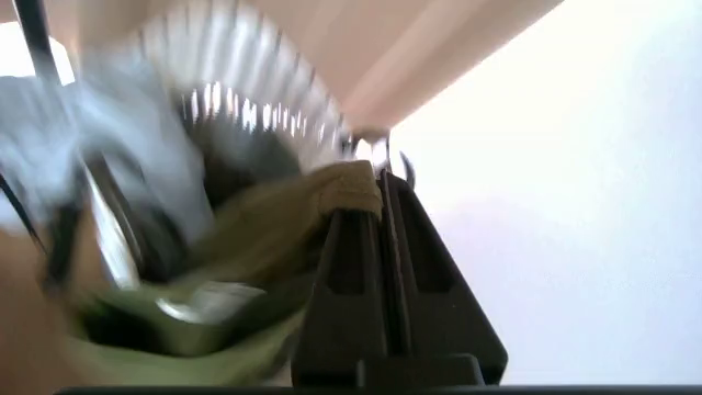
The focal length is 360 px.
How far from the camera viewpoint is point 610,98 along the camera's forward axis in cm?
58.9

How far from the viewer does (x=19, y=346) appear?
1.750ft

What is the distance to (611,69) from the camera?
1.898 ft

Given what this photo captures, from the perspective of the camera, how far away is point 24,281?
0.551 metres

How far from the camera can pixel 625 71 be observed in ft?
1.897
